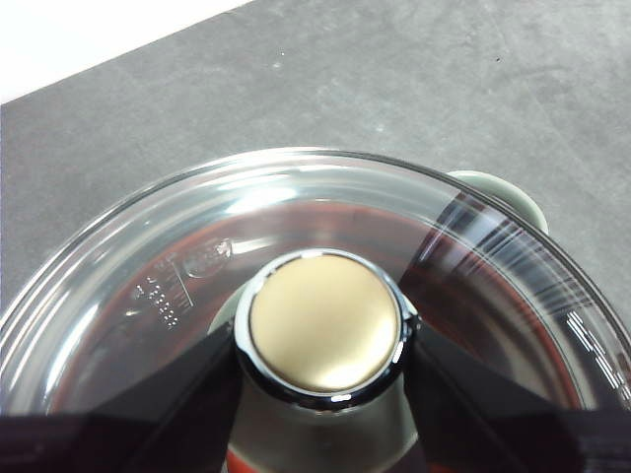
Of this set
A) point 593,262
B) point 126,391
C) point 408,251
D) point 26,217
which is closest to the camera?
point 126,391

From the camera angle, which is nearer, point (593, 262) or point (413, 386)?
point (413, 386)

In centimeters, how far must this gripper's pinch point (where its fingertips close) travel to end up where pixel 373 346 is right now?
3.1

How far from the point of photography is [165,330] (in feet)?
0.592

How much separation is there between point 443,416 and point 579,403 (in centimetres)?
9.9

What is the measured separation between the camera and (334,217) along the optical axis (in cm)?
19.9

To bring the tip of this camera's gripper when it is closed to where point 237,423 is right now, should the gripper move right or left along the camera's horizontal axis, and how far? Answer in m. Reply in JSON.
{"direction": "left", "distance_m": 0.022}

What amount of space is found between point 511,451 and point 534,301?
121 millimetres

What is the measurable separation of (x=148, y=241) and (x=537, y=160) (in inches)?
14.89

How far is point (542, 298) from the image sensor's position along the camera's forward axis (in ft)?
0.573

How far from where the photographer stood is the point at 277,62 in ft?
1.700

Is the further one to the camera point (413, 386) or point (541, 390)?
point (541, 390)

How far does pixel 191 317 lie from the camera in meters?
0.184

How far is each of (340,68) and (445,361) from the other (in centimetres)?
47.0

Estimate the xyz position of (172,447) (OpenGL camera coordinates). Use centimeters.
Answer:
(-2.6, -3.7, -7.9)

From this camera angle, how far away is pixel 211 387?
9.6 cm

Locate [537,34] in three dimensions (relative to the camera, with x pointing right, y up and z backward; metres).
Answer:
(0.264, 0.248, -0.552)

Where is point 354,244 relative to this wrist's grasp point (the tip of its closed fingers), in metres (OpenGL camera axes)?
(0.014, 0.023, -0.063)

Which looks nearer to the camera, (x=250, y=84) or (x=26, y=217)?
(x=26, y=217)

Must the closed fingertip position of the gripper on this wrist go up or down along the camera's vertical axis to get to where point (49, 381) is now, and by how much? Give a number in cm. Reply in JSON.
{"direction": "down", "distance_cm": 2.4}

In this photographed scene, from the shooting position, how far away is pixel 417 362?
0.107 meters

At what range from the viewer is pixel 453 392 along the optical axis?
0.287ft

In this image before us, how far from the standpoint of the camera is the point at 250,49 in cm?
53.2

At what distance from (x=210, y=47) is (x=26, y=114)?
0.212 m

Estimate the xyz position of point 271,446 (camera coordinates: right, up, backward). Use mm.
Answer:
(-13, -52, -111)

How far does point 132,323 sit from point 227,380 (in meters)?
0.087

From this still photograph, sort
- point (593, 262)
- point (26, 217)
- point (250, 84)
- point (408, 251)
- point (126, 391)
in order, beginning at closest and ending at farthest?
point (126, 391)
point (408, 251)
point (593, 262)
point (26, 217)
point (250, 84)
